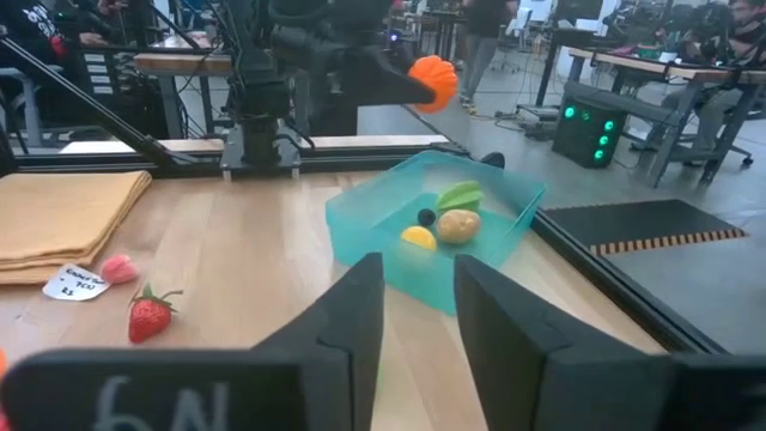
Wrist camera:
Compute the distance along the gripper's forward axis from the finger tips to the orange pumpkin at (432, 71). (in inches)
13.4 inches more.

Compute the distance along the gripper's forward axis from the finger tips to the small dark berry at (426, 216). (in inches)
15.2 inches more.

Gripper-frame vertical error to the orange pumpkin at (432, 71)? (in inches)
The TCP, moving up or down in gripper coordinates to center on the orange pumpkin at (432, 71), needs to go 2.0 inches up.

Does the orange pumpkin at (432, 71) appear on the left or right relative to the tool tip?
Right, as far as I can tell.

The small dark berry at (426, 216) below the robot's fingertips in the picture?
No.

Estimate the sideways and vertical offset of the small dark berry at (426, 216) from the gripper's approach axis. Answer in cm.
Go 4.8 centimeters to the right and 13.2 centimeters down.

